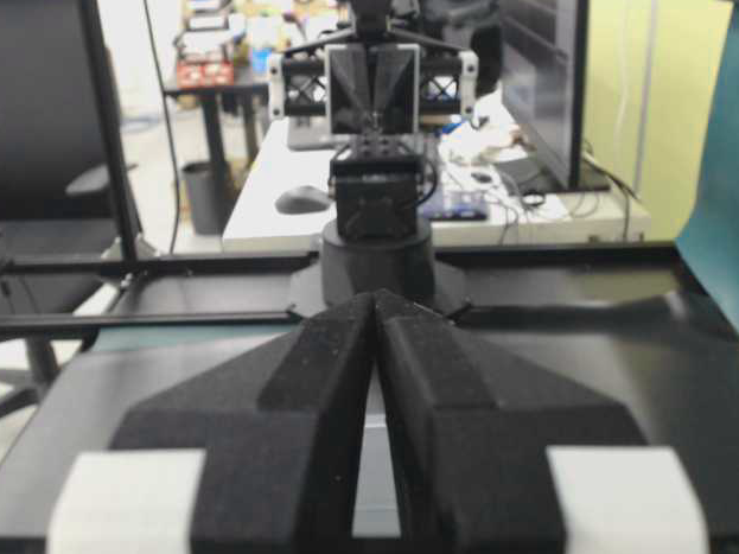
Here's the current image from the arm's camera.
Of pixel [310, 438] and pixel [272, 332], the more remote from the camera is pixel [272, 332].
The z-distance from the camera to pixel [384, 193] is 70.2 cm.
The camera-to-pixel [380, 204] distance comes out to 70.5 cm.
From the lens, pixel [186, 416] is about 8.3 cm away.
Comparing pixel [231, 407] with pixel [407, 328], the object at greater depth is pixel [407, 328].
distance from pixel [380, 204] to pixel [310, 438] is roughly 63.2 cm
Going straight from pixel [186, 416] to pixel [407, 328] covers 4.7 cm.
